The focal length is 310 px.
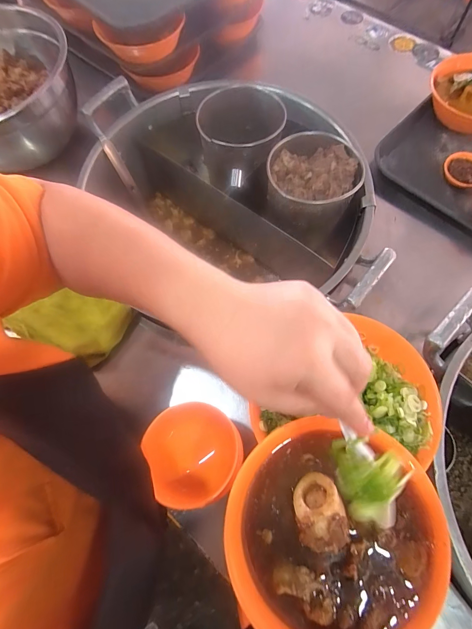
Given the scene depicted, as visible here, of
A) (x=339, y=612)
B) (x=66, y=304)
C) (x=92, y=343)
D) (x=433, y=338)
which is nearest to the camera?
(x=339, y=612)

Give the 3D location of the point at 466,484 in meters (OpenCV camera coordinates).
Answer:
(0.466, 0.348, 0.587)

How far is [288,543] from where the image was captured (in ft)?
0.784

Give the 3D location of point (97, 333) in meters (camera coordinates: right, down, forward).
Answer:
(-0.202, 0.031, 0.462)

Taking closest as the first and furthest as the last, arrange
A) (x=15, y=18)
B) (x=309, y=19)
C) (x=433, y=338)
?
(x=433, y=338) < (x=15, y=18) < (x=309, y=19)

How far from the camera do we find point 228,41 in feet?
2.246

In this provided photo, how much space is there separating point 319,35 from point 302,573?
0.994m

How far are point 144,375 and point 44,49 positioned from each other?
0.630 m

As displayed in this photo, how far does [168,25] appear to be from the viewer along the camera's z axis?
22.34 inches

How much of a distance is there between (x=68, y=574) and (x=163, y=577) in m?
1.381

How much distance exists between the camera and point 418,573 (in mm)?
220

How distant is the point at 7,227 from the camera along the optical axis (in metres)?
0.236

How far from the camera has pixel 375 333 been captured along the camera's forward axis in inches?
15.81

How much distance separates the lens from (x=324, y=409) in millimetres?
194

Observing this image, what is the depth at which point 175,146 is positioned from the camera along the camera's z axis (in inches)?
27.17

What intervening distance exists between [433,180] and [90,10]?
2.177 ft

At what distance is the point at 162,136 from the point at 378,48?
0.508m

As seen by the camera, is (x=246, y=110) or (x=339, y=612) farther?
(x=246, y=110)

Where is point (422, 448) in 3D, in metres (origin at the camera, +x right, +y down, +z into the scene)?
(0.213, 0.155, 0.337)

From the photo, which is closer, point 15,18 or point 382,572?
point 382,572

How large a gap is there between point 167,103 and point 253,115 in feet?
0.538

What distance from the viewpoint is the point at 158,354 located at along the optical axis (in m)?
0.487

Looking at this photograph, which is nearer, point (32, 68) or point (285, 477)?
point (285, 477)
